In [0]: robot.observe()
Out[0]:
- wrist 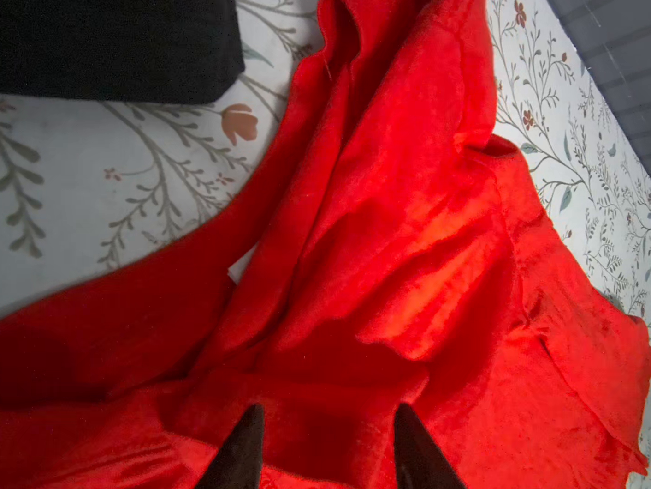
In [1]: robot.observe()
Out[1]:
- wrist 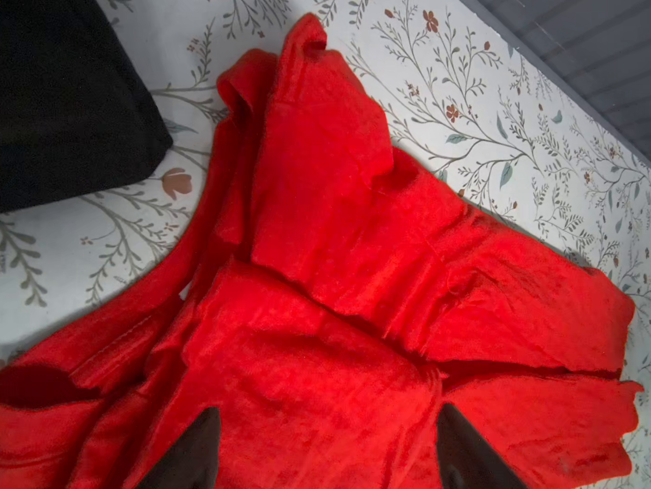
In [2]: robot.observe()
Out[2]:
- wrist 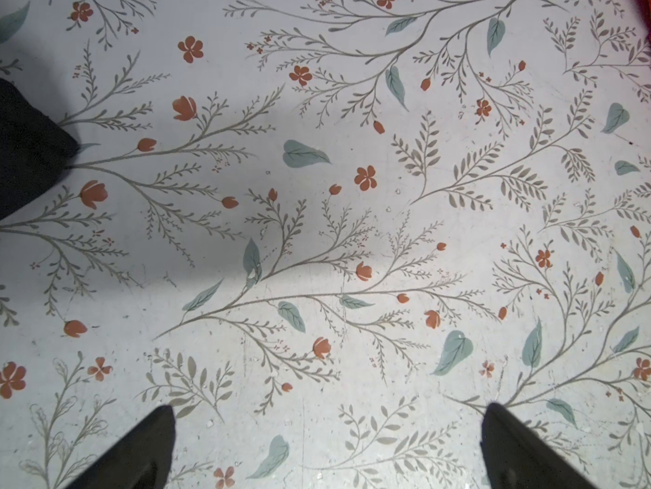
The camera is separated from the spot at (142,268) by 18.8 cm.
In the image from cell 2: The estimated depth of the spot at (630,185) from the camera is 24.6 cm.
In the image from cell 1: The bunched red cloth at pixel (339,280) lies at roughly 20.5 cm from the camera.
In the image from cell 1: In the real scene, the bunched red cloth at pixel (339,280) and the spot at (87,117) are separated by 14.8 cm, point to point.
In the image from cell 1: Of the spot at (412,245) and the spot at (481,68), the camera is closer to the spot at (412,245).
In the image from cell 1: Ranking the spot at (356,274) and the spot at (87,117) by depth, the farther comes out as the spot at (356,274).
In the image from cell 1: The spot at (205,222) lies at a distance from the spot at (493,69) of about 31.9 cm.
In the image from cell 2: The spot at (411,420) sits 20.0 cm from the camera.
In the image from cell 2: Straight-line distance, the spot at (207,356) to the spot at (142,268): 6.3 cm.
